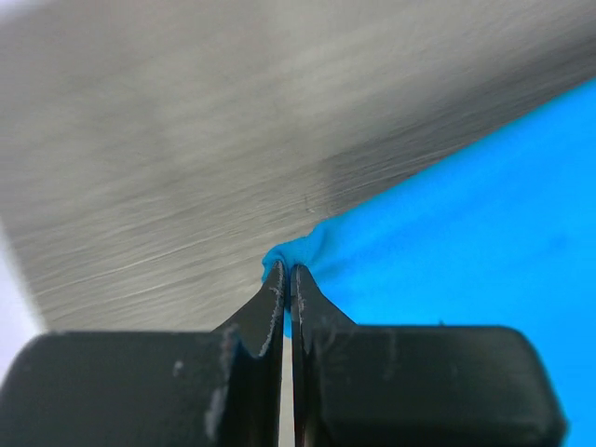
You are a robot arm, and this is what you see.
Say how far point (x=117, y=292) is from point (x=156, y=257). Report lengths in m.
0.050
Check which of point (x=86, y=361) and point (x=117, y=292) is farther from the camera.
point (x=117, y=292)
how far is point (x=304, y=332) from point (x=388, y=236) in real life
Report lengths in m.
0.199
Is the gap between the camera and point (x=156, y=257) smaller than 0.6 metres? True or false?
True
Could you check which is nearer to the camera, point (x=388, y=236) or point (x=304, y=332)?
point (x=304, y=332)
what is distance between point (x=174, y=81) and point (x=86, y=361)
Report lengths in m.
0.284
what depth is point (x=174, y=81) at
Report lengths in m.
0.278
